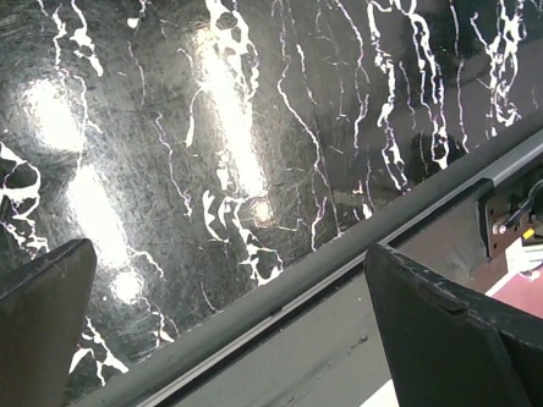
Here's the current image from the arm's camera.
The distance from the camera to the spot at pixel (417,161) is 43.2 cm.
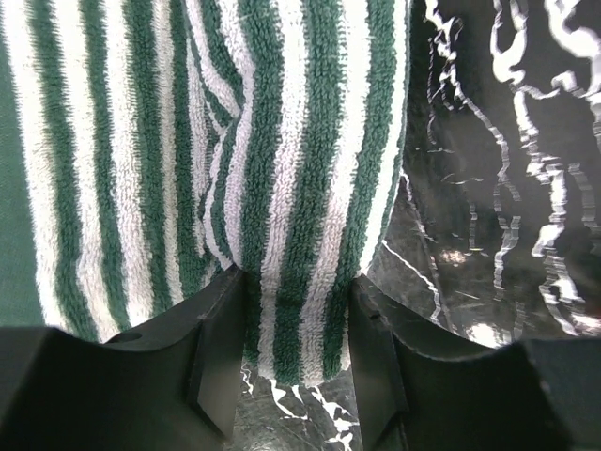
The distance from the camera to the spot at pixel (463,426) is 5.1 cm.
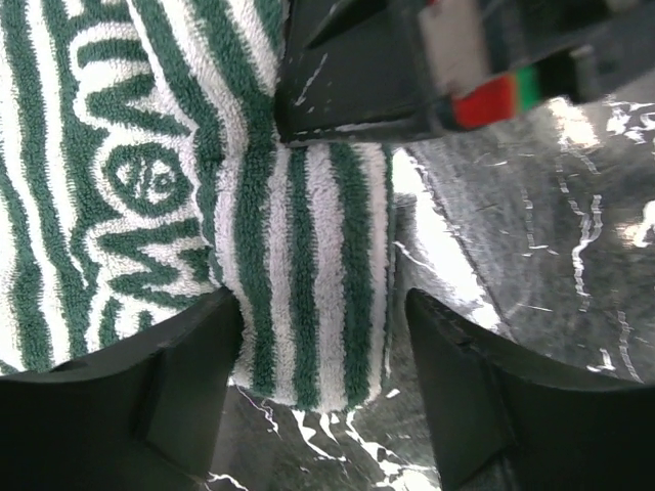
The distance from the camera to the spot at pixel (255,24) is 10.0 cm.
